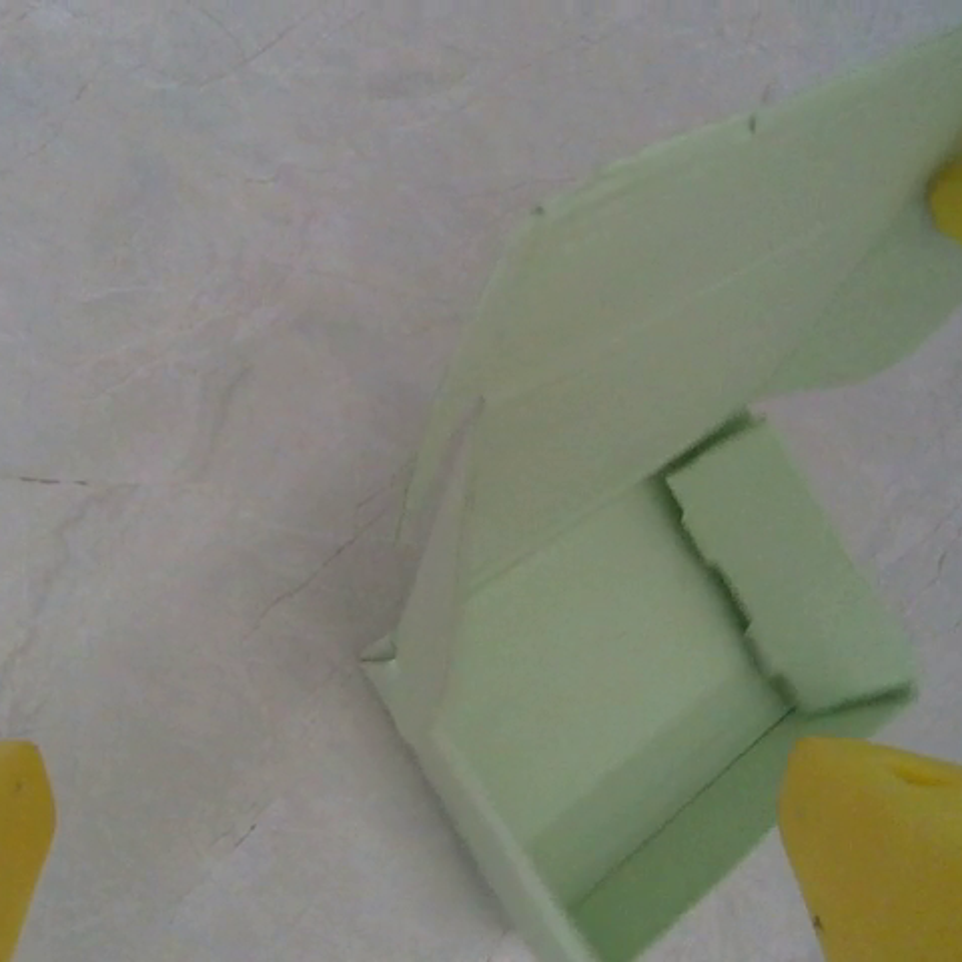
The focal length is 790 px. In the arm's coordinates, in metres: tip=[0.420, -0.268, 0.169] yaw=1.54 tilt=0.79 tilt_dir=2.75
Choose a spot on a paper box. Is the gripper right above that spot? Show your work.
Paper box: pixel (630, 662)
Spot straight below the gripper: (242, 735)
Error right in the image ≈ 0.130 m
Error up in the image ≈ 0.021 m
Image right, in the arm's axes = (cos(yaw), sin(yaw)) = (cos(1.54), sin(1.54)) = (0.031, 1.000)
Image up, in the arm's axes = (-sin(yaw), cos(yaw)) = (-1.000, 0.031)
Move = error right × image right + error up × image up = 0.130 × (0.031, 1.000) + 0.021 × (-1.000, 0.031) = (-0.017, 0.131) m
Target = tip + move = (0.420, -0.268) + (-0.017, 0.131) = (0.403, -0.137) m
Length of the move = √((-0.017)² + 0.131²) = 0.132 m
Lined up (within 0.02 m)? 0.132 ≥ 0.02, so no
